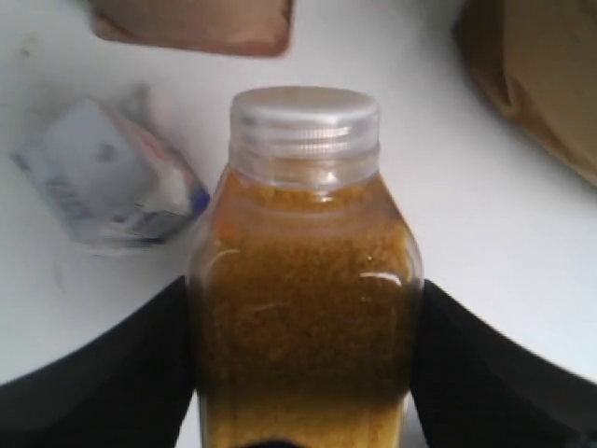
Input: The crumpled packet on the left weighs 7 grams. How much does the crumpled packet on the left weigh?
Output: 7 grams
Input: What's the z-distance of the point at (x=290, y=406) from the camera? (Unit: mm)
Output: Around 96 mm.
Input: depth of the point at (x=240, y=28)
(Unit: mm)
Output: Around 258 mm.
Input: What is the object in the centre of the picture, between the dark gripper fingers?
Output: A bottle with amber-brown contents
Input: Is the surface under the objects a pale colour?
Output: Yes, it's whitish.
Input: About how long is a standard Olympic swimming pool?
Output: An Olympic swimming pool is 50 metres long.
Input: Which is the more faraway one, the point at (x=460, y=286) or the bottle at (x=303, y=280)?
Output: The point at (x=460, y=286).
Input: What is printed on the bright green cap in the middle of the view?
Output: The cap isn't green; it's clear or whitish, and no print can be made out on it.
